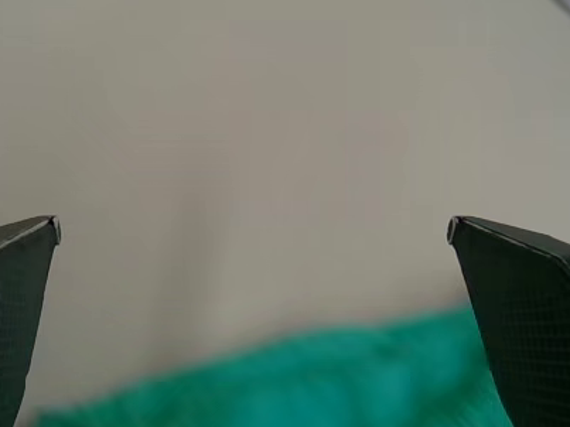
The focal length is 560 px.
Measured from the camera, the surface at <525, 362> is 84 mm away.
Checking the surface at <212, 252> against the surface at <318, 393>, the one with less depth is the surface at <318, 393>.
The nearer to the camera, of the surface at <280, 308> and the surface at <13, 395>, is the surface at <13, 395>.
